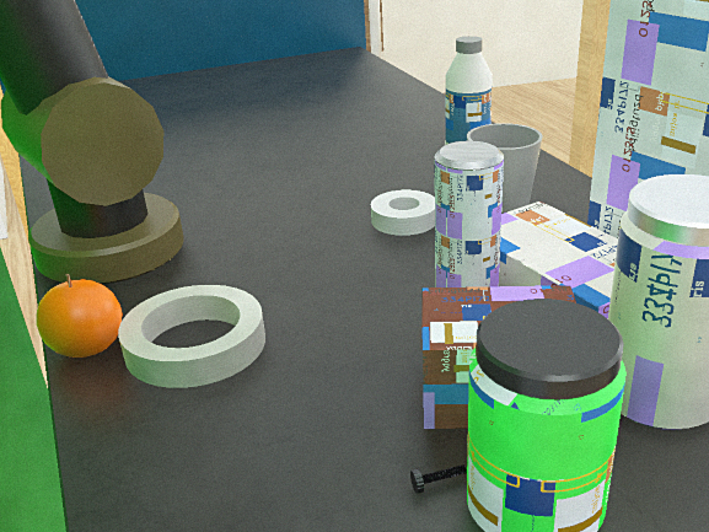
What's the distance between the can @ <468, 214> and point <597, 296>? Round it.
Approx. 5 in
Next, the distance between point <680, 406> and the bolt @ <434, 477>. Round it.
Approx. 7 in
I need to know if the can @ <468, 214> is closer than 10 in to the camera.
Nope
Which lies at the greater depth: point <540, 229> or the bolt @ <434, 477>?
Point <540, 229>
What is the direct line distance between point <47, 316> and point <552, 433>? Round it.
Approx. 16 in
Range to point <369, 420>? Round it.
Approx. 21 in
